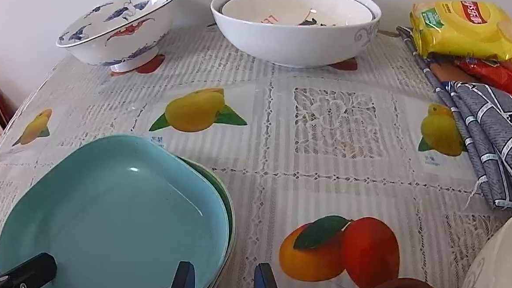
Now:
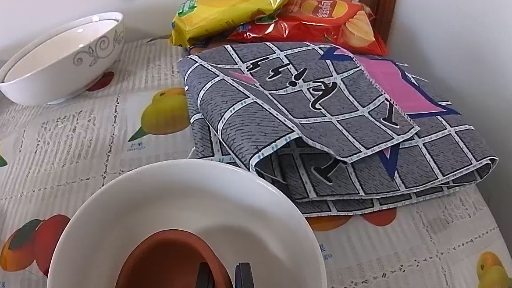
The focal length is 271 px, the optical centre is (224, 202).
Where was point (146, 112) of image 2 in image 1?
[425, 123]
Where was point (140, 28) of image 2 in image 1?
hidden
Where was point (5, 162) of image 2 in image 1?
[242, 121]
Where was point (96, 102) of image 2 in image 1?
[360, 88]
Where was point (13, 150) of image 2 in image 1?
[255, 109]
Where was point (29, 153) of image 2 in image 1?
[286, 121]
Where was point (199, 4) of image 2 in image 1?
[444, 22]
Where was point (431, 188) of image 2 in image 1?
out of view
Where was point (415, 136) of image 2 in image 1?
out of view
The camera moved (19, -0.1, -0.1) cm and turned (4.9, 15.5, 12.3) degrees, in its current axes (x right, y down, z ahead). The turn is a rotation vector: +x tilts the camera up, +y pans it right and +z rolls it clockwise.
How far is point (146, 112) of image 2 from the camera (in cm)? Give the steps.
Match in image 1: (425, 123)
Lens distortion: too large to triangulate
Estimated depth ≈ 24.9 cm
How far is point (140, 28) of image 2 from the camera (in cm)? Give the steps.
Match in image 1: hidden, so can't triangulate
Estimated depth ≈ 37.5 cm
